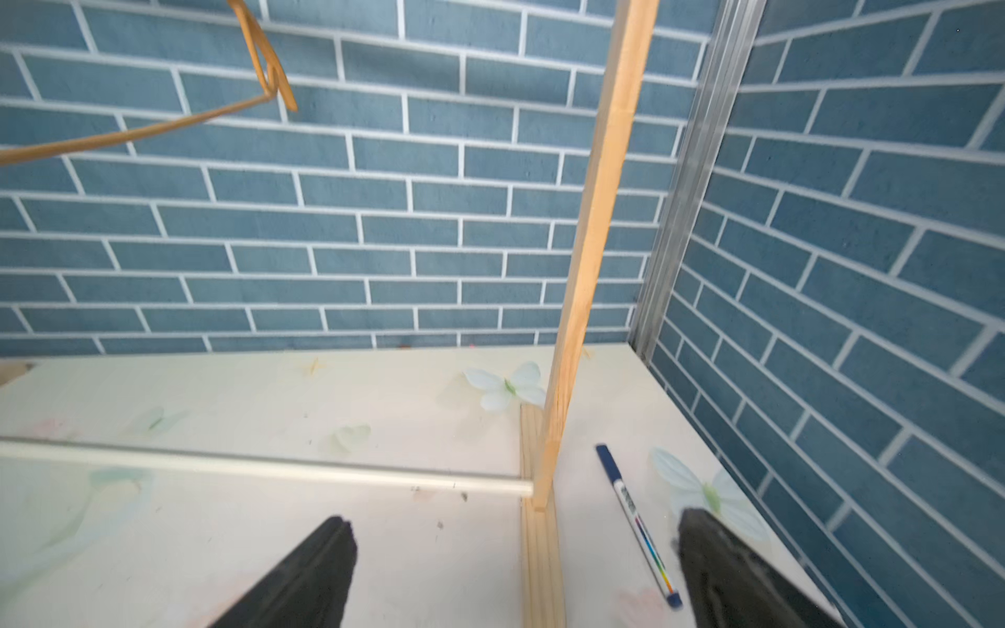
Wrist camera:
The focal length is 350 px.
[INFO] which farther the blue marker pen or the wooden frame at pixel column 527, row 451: wooden frame
